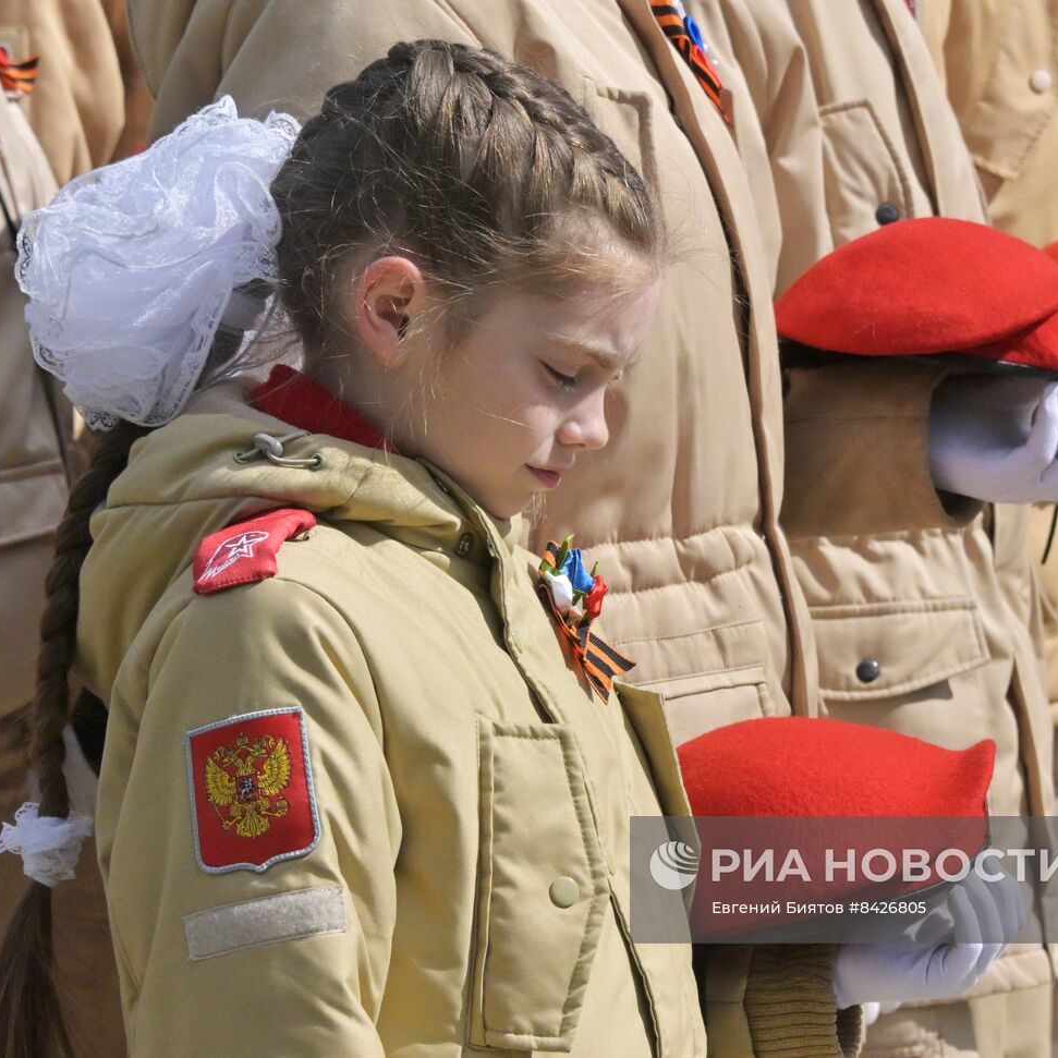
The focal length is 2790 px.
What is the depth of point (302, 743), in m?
1.179
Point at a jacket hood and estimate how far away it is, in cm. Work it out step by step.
Location: (233, 491)
Endpoints: (87, 555), (438, 470)
Size in the image = sqrt((438 - 87)**2 + (555 - 470)**2) = 361 px
Physical size ~ 16.3 cm
Depth = focal length * physical size / size in the image = 2790 * 16.3 / 361 = 126.0 cm
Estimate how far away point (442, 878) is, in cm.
122.6
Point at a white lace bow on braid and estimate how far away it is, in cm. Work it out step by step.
Location: (153, 264)
Endpoints: (68, 392), (271, 114)
Size in the image = sqrt((271 - 68)**2 + (392 - 114)**2) = 344 px
Physical size ~ 16.5 cm
Depth = focal length * physical size / size in the image = 2790 * 16.5 / 344 = 133.8 cm
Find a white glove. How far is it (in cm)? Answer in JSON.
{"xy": [1021, 438], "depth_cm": 169.6}
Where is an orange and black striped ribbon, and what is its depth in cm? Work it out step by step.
Location: (584, 642)
Endpoints: (542, 555), (607, 702)
Size in the image = sqrt((607 - 542)**2 + (702 - 555)**2) = 161 px
Physical size ~ 8.0 cm
Depth = focal length * physical size / size in the image = 2790 * 8.0 / 161 = 138.6 cm
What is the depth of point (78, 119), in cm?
192.1
